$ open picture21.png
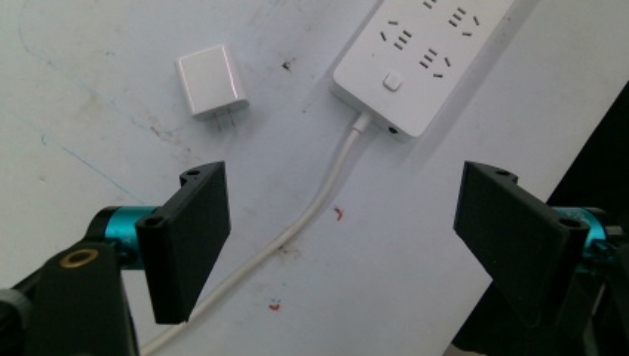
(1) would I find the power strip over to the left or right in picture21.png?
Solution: right
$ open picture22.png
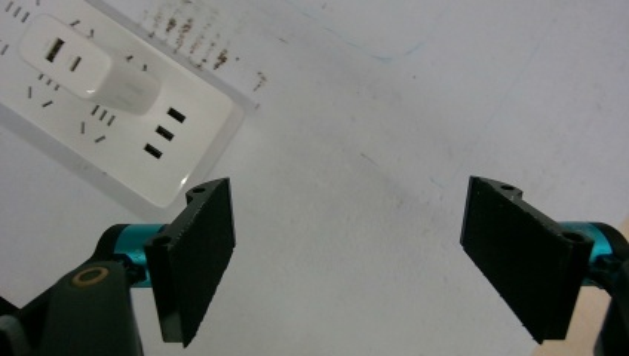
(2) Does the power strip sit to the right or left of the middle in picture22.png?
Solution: left
